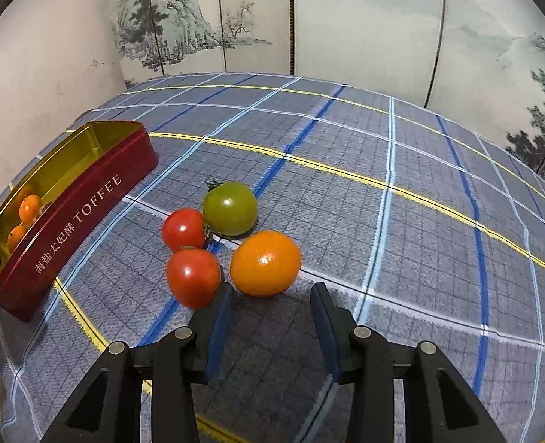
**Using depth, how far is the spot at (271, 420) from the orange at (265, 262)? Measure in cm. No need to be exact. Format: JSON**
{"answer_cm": 8}

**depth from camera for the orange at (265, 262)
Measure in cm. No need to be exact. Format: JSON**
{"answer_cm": 11}

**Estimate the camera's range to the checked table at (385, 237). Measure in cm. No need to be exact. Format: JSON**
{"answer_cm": 16}

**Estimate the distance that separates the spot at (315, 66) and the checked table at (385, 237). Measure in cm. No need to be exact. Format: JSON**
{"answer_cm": 77}

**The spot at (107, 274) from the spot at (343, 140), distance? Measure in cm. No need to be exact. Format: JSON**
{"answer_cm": 27}

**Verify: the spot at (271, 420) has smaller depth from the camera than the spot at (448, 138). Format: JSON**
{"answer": true}

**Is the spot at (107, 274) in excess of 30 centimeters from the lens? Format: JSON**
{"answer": false}

